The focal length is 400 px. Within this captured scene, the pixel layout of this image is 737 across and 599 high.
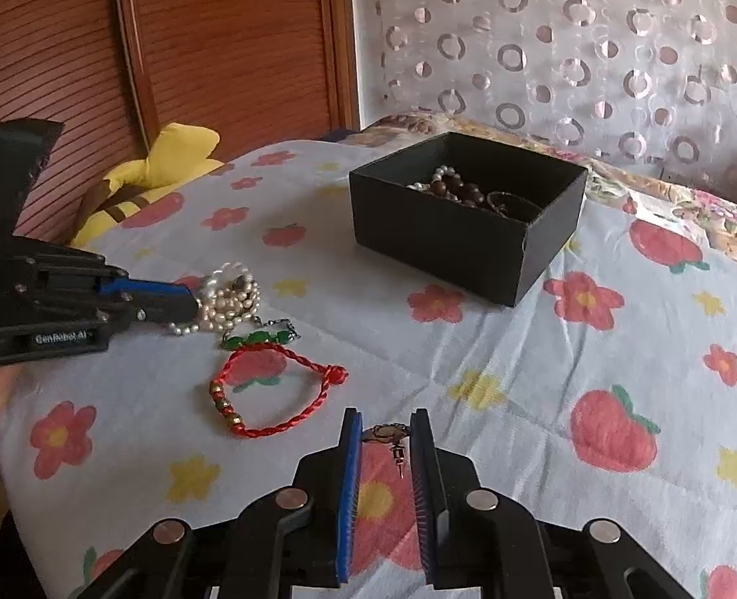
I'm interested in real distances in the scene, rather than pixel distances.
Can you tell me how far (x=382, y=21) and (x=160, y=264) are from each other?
7.193 ft

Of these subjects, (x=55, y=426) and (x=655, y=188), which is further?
(x=655, y=188)

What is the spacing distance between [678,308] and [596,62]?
187.0 centimetres

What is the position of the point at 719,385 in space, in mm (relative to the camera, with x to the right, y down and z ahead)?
(206, 47, 164)

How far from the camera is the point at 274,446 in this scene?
16.8cm

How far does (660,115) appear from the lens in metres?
1.380

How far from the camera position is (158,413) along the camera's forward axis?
185mm

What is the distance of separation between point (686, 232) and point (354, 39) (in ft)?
6.626

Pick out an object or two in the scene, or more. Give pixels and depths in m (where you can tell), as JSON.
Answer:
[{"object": "small earring", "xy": [387, 434]}, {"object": "black box", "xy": [465, 216], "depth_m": 0.211}, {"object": "wooden cabinet", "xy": [62, 28]}, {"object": "pearls", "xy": [228, 301], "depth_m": 0.232}]

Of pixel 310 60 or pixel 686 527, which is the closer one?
pixel 686 527

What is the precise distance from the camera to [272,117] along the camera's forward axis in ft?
3.571

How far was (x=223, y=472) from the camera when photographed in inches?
6.24

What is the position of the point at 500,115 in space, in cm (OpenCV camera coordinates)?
(68.4, -97.9, 187.1)

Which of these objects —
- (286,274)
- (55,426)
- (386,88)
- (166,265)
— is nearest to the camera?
(55,426)

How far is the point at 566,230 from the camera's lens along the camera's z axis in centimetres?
26.1

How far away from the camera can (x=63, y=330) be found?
139 mm

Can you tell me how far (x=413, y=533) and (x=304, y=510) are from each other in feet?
0.277

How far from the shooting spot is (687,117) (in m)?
1.292
